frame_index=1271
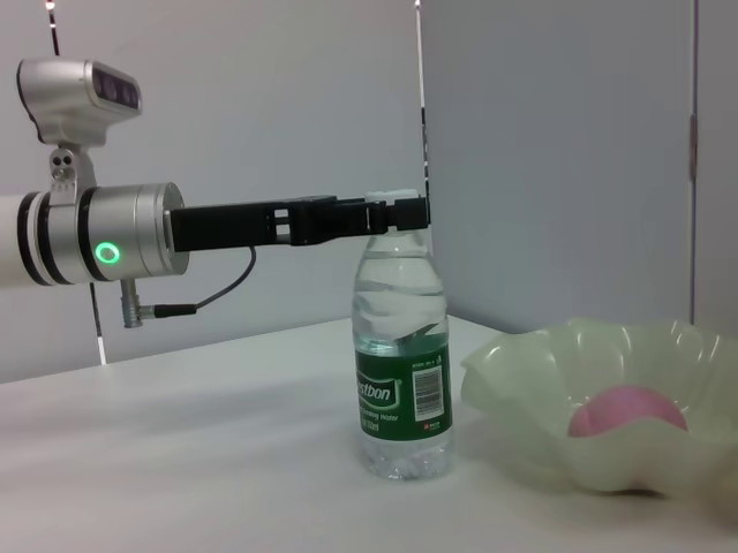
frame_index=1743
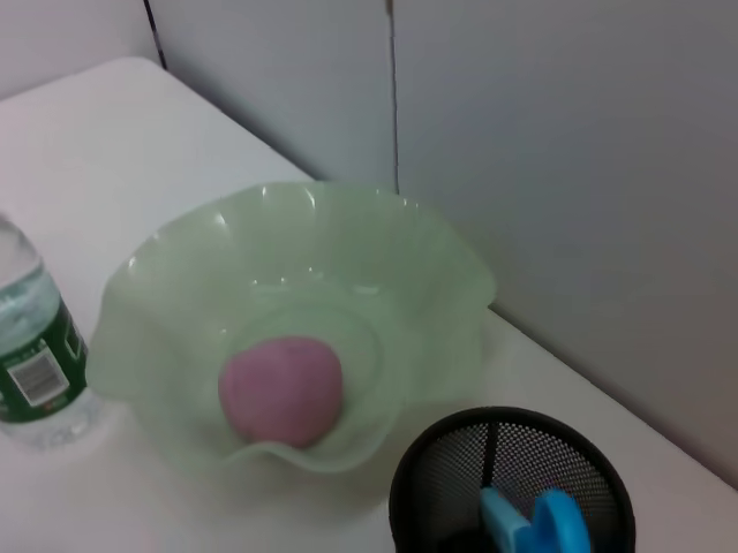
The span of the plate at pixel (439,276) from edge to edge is 210 mm.
